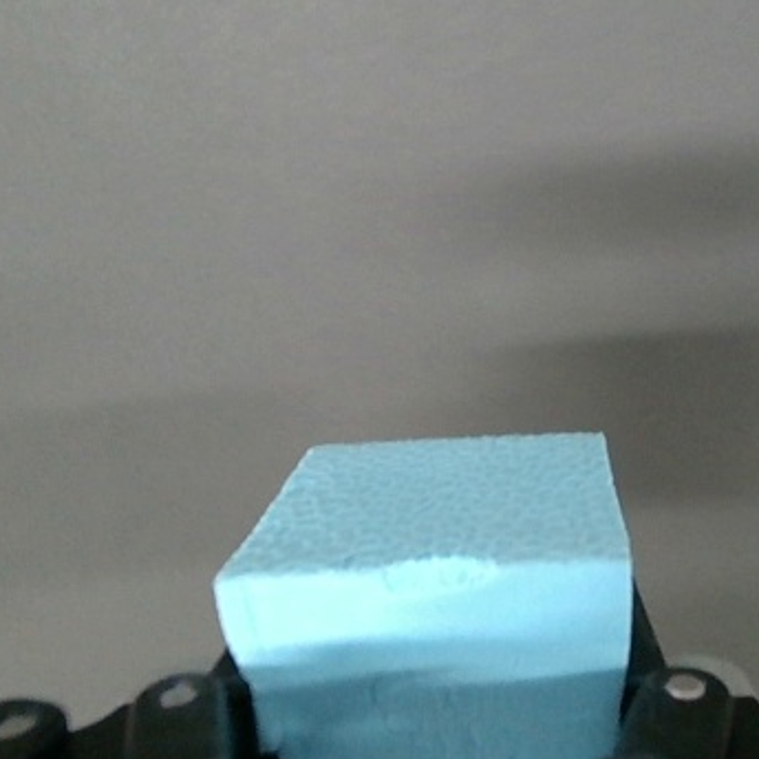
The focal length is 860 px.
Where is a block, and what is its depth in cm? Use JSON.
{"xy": [426, 594], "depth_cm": 12.2}
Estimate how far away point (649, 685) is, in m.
0.116
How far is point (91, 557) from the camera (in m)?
0.338
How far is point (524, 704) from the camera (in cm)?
12.5
